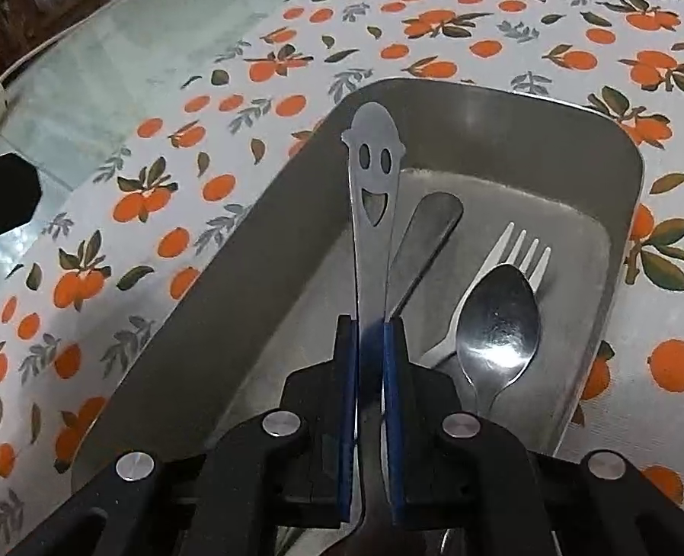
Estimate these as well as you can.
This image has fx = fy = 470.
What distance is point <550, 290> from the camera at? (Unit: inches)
6.7 in.
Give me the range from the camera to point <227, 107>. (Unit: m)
0.311 m.
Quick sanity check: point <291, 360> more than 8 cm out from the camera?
Yes.
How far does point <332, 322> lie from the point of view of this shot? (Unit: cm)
19.3 cm.
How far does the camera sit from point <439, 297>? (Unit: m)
0.183 m.
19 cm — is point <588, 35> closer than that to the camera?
No.
